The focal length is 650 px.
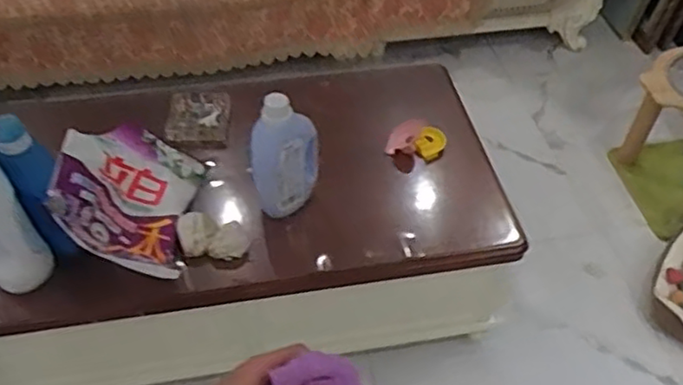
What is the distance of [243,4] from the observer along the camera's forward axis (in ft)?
7.036

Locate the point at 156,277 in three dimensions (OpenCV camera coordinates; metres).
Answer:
(-0.368, 0.170, 1.300)

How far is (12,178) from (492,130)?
1515mm

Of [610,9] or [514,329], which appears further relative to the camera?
[610,9]

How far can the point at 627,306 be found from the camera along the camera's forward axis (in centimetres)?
174.1

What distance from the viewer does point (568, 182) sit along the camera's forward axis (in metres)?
2.117

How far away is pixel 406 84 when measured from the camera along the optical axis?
1729 millimetres

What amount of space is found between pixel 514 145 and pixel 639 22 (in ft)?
2.508

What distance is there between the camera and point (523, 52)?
8.083 ft

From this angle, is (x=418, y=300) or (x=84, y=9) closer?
(x=418, y=300)

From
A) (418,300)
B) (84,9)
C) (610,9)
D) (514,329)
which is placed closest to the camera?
(418,300)

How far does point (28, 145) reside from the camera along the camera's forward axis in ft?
4.188

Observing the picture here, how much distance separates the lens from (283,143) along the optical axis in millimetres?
1280

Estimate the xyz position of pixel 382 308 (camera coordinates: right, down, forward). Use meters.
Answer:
(0.095, 0.266, 1.504)

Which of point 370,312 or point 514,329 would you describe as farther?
point 514,329

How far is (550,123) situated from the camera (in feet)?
7.512

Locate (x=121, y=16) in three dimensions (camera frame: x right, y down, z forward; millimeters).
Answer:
(-736, -591, 2188)

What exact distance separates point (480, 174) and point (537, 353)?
48.5cm

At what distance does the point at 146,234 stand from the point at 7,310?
0.987 feet

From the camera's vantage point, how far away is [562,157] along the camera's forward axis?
2236 mm

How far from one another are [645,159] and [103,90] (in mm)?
1896

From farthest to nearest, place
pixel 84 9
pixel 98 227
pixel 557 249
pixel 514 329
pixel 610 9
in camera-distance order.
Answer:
pixel 610 9
pixel 84 9
pixel 557 249
pixel 514 329
pixel 98 227

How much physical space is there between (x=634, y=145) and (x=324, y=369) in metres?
1.869
